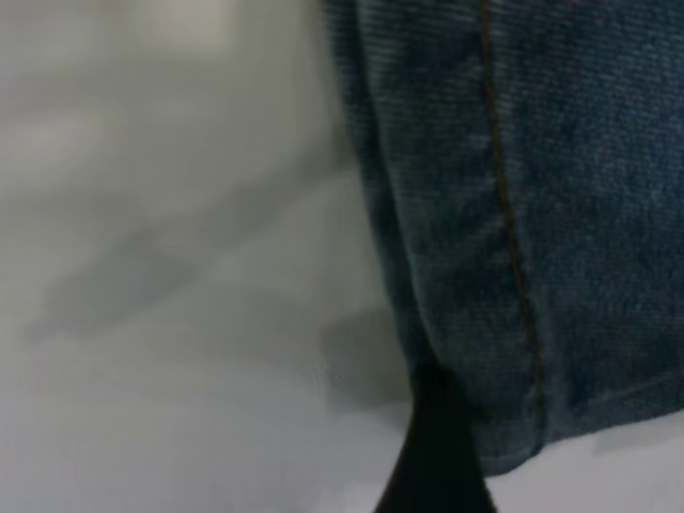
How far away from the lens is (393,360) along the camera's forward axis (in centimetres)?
12.5

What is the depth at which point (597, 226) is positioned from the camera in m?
0.118

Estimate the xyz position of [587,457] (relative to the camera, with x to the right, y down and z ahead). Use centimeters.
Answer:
(4.7, 3.9, 13.2)

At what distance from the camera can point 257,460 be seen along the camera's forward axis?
5.15 inches

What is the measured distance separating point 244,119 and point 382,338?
47 mm

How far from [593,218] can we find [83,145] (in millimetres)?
88

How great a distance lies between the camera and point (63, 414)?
4.92 inches

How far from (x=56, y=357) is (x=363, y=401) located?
5.8cm

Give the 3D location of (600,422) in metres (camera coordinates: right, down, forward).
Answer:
(0.048, 0.031, 0.127)

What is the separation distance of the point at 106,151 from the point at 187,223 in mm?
18

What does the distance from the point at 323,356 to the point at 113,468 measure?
4.7cm

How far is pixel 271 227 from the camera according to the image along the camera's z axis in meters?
0.115

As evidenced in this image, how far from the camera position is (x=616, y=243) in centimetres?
11.9

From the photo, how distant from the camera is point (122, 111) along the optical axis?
0.352 feet

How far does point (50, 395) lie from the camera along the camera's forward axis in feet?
0.405

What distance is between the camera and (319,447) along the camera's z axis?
0.131 meters

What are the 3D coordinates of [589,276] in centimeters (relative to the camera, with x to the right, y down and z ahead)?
(4.3, 0.2, 11.9)
